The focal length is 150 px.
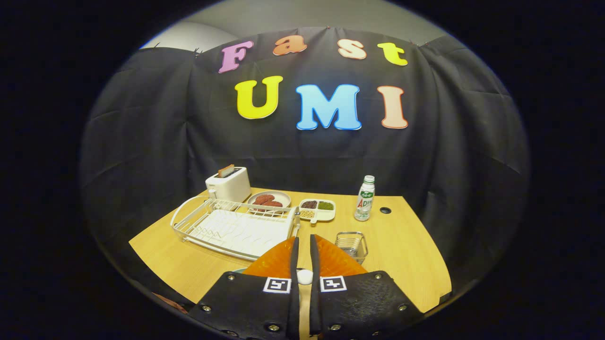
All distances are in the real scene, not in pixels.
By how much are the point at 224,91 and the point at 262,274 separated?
3.561 feet

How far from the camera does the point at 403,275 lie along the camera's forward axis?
26.3cm

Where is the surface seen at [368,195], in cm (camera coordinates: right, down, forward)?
(21.2, 7.5, 50.4)

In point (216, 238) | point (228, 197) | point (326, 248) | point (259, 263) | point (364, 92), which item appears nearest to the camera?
point (259, 263)

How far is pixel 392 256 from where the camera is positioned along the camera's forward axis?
34.9cm

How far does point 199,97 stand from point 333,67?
3.032 feet

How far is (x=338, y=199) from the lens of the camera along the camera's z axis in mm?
736

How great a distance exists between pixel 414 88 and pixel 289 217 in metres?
1.04

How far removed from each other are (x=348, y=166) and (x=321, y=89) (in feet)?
1.69

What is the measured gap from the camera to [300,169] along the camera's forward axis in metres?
0.87

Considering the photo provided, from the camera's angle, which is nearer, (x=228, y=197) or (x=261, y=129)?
(x=228, y=197)

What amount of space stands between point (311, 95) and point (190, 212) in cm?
91.3

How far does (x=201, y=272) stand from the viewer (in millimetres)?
261

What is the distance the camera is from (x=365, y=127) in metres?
0.75

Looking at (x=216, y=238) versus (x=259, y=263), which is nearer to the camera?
(x=259, y=263)

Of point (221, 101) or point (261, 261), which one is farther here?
point (221, 101)

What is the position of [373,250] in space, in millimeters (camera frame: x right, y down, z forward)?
(202, 257, 390)

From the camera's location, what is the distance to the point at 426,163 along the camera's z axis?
0.73 metres

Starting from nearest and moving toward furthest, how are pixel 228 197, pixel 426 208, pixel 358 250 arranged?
1. pixel 358 250
2. pixel 228 197
3. pixel 426 208

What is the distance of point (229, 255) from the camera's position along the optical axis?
1.178 ft

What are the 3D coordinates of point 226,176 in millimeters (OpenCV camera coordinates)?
(-353, 3, 612)

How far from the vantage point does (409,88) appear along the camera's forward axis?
24.33 inches

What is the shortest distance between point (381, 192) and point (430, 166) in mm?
372
